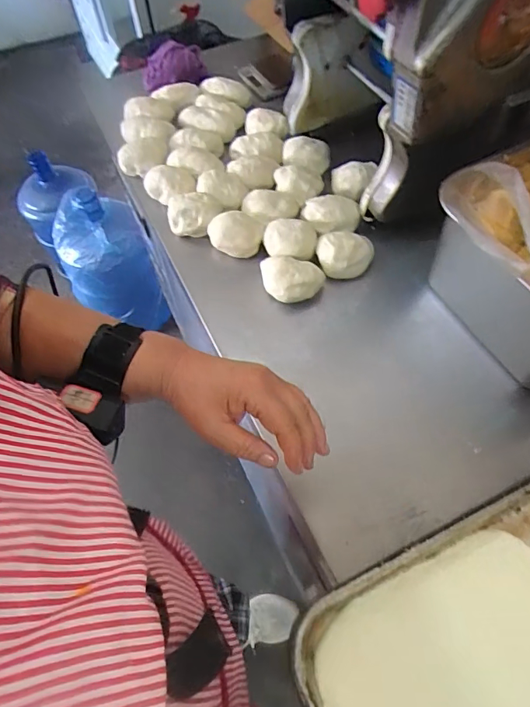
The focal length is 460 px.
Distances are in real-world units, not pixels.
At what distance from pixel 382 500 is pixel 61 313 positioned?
37.5cm

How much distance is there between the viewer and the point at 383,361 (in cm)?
60.5

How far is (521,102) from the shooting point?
0.591 metres

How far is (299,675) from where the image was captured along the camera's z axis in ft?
0.952

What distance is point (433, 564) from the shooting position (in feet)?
1.111

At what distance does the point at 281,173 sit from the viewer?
702mm

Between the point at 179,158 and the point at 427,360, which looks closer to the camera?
the point at 427,360

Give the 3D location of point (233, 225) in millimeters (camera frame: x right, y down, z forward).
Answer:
(-44, -180, 649)

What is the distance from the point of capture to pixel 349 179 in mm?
694

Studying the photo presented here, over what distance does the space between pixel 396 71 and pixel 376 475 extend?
43.8cm

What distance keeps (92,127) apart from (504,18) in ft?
5.784

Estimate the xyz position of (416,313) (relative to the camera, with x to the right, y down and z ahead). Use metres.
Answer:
(0.206, -0.054, 0.626)

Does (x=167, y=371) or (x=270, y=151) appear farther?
(x=270, y=151)

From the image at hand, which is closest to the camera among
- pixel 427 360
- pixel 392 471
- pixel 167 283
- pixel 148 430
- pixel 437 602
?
pixel 437 602

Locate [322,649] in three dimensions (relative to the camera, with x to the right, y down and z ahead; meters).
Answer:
(0.039, 0.200, 0.312)

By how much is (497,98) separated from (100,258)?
95.9cm

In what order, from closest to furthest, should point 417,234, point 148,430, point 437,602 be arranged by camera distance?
point 437,602, point 417,234, point 148,430

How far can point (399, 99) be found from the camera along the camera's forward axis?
51.1cm

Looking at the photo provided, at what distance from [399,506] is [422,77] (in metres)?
0.441

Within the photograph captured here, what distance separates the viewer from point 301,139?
0.732 metres

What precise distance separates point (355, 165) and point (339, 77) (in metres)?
0.136

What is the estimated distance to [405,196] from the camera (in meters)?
0.622
